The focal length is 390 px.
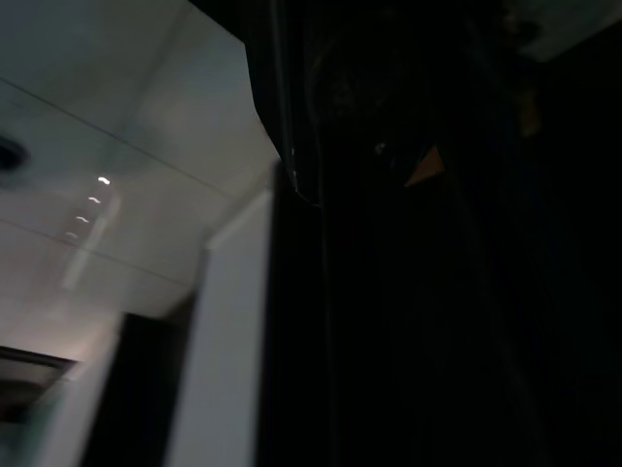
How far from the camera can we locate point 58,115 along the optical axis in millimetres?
731

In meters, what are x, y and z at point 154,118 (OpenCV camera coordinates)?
(-0.307, -0.234, 0.736)

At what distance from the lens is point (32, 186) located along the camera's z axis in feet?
2.671

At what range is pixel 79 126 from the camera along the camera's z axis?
29.32 inches

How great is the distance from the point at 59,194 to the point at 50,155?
0.315 feet

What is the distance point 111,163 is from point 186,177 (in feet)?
0.498

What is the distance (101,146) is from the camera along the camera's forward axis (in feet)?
2.518

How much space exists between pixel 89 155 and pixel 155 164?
12.9 cm

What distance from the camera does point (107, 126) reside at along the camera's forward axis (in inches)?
29.38

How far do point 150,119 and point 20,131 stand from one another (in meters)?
0.258

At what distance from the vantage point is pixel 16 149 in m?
0.759

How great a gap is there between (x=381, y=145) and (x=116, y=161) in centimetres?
84.8

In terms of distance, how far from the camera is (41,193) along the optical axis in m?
0.827

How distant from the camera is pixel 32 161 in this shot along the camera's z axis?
0.778 meters

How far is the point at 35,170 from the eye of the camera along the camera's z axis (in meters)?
0.790

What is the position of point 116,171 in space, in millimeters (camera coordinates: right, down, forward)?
(-416, -144, 804)

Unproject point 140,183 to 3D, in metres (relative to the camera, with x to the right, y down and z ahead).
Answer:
(-0.375, -0.123, 0.828)
